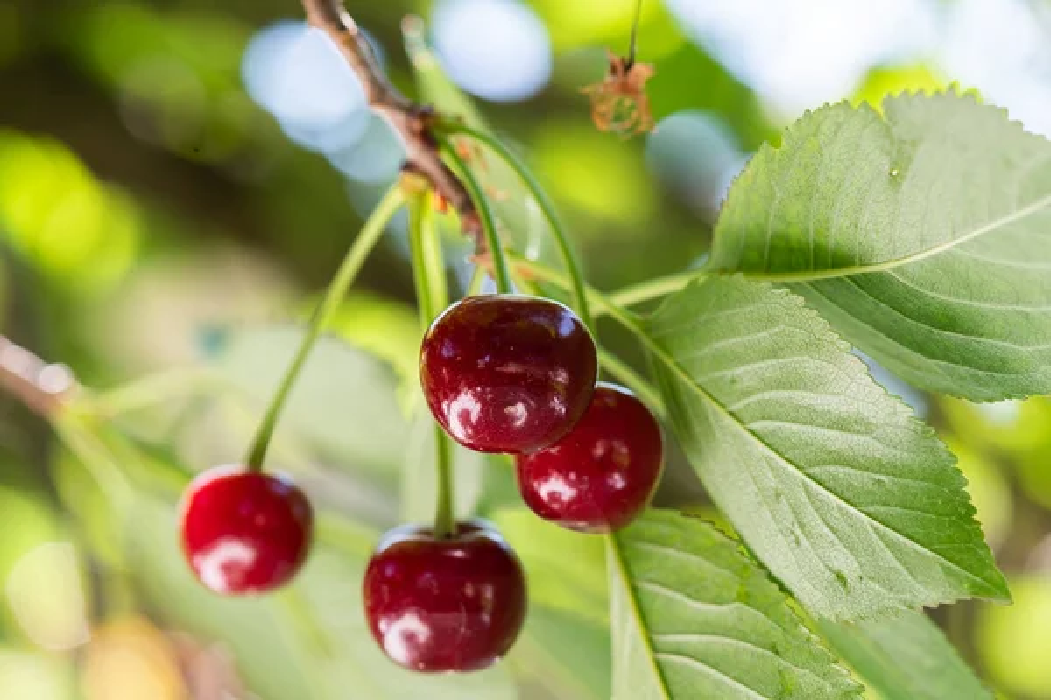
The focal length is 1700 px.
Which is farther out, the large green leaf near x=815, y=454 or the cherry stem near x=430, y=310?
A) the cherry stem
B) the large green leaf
A)
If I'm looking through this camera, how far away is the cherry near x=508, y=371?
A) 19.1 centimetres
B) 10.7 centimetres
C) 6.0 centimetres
A)
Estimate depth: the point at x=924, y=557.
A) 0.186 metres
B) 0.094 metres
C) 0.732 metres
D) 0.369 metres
A)
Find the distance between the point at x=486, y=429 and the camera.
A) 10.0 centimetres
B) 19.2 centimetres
B)
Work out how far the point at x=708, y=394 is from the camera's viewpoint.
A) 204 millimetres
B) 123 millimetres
A)
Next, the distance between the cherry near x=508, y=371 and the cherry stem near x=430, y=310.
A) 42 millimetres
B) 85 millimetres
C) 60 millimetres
A)
